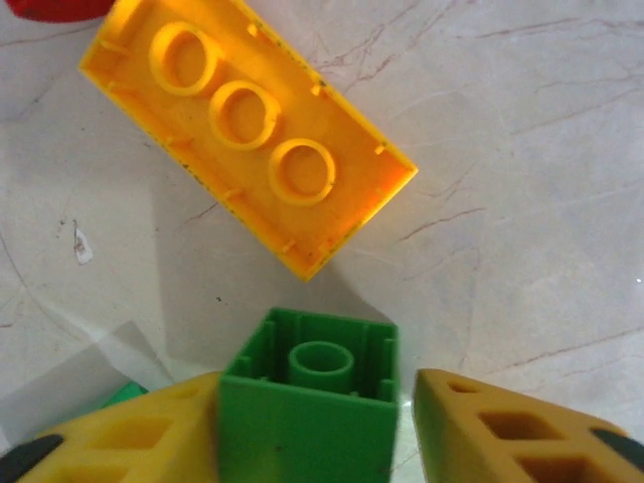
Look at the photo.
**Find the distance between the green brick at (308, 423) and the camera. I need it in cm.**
6.6 cm.

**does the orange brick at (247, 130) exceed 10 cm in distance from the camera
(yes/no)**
No.

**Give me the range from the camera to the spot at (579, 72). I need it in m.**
Looks like 0.075 m.

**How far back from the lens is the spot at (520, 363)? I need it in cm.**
It's 9.0 cm away.

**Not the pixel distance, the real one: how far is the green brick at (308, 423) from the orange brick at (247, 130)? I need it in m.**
My estimate is 0.056 m.

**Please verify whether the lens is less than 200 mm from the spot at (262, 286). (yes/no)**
Yes.

